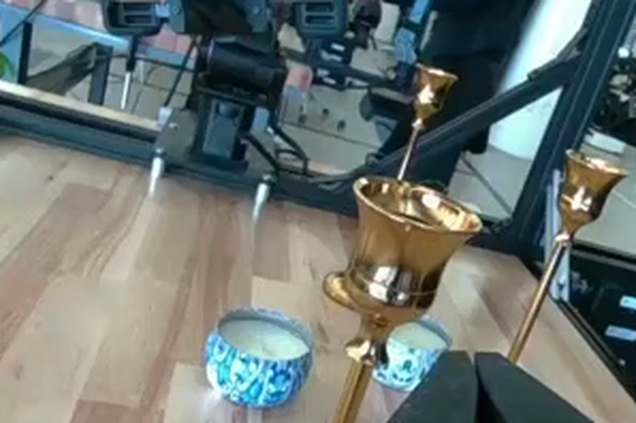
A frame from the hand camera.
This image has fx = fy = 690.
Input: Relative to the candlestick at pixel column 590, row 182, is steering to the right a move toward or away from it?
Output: toward
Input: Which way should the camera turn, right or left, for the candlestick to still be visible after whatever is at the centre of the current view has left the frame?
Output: right
